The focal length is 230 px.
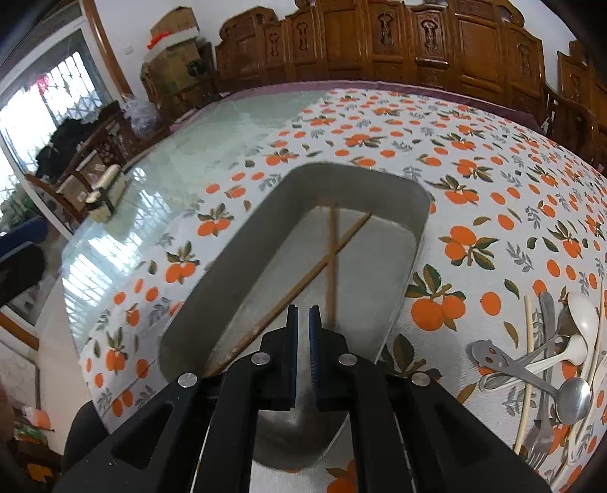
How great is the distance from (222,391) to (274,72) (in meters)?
1.644

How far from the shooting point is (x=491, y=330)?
128mm

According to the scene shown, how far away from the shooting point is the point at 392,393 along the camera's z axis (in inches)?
2.65

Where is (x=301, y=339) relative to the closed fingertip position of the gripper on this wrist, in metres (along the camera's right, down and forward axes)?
(-0.002, 0.026, 0.036)

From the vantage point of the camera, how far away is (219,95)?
4.474ft

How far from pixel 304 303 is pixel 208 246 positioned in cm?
13.5

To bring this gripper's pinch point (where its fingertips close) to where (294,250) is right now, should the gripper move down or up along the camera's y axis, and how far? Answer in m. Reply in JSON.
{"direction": "up", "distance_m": 0.041}

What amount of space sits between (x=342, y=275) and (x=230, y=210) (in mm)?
167

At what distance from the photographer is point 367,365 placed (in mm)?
75

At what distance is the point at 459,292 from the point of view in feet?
0.504

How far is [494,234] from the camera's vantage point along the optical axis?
17.2cm

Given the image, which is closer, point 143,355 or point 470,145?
point 143,355

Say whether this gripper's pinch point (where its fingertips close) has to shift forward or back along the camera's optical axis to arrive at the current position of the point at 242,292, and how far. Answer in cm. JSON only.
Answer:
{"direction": "forward", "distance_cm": 6.1}

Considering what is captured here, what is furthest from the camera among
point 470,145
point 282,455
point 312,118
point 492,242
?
point 312,118

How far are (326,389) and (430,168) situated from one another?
277mm

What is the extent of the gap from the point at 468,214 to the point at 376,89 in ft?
2.978

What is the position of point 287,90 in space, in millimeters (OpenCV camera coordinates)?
(-79, -890, 1023)

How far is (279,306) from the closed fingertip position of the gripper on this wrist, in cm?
5.7

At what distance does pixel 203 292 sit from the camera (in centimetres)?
15.2

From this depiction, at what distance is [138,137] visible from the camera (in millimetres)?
1232

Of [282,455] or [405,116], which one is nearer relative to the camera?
[282,455]

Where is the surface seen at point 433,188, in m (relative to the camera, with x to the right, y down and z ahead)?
(0.146, -0.075, 0.224)

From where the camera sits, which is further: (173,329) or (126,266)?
(126,266)

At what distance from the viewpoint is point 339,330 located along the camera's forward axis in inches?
6.37

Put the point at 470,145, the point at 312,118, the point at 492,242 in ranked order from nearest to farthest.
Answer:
the point at 492,242
the point at 470,145
the point at 312,118

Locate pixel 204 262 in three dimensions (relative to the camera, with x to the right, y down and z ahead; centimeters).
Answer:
(-10.4, 0.7, 23.4)

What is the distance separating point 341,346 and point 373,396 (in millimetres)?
31
